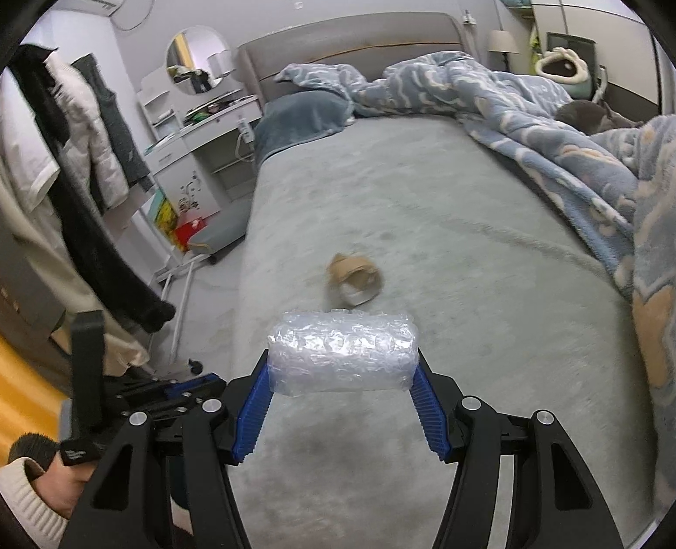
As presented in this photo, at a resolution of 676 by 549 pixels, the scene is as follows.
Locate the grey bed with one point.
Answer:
[429,197]

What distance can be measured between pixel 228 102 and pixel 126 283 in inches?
54.28

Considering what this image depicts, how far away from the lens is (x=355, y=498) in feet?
0.455

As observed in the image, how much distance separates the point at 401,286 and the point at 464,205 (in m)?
0.179

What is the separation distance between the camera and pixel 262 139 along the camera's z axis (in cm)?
90.3

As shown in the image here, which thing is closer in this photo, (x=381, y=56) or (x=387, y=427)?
(x=387, y=427)

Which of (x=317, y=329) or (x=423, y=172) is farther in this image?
(x=423, y=172)

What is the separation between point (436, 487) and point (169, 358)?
1063 millimetres

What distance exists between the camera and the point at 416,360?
99 millimetres

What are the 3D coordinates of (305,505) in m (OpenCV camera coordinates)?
(-0.024, 0.170, 0.141)

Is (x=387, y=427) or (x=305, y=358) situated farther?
(x=387, y=427)

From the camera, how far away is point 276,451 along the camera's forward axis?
18.1 centimetres

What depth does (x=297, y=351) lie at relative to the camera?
0.329 feet

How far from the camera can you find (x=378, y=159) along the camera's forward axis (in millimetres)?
546

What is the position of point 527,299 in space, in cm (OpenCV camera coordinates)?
(18.5, 2.3, 21.2)

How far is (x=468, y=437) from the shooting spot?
59mm

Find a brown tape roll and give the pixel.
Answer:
[354, 278]

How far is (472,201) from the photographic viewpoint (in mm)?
350

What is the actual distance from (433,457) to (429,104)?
0.953 metres
